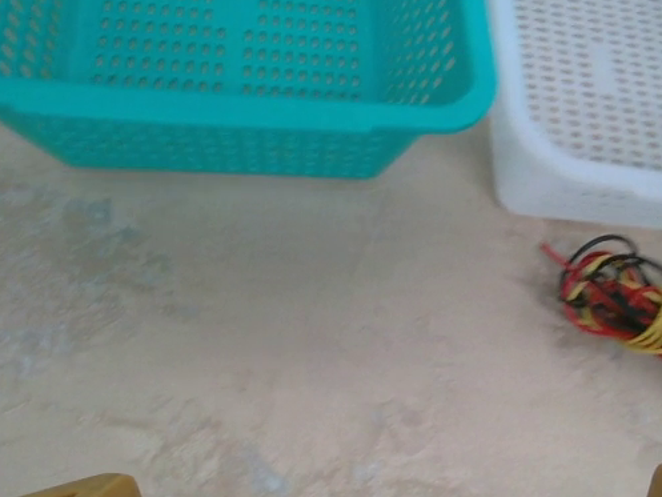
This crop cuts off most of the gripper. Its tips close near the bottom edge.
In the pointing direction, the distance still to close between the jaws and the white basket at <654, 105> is 355mm.
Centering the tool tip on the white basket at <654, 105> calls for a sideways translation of 204mm to the right.
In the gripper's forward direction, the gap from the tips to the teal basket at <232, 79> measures 294mm.
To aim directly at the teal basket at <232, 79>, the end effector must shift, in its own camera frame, up.
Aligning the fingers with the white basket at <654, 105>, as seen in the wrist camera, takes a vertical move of 34mm up.
